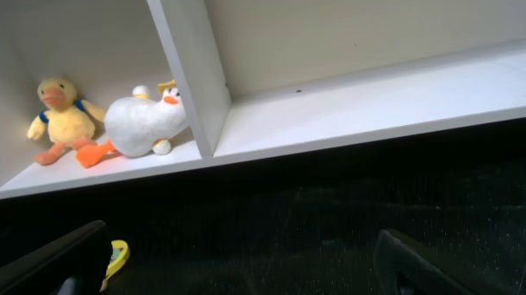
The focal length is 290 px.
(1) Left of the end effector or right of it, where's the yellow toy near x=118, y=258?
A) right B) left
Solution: B
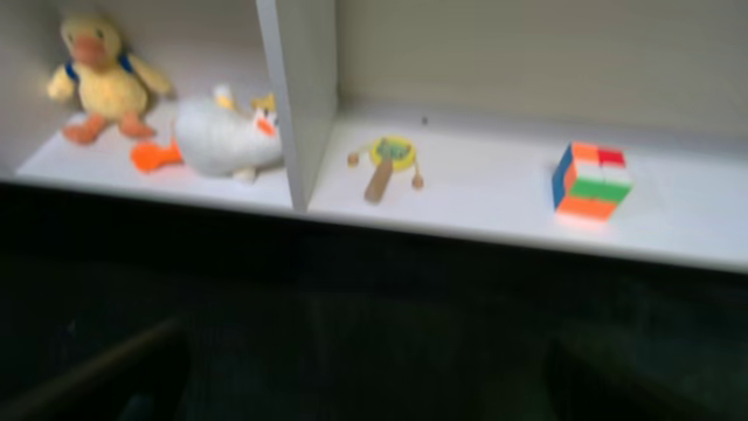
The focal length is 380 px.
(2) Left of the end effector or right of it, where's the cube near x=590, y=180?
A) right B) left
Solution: A
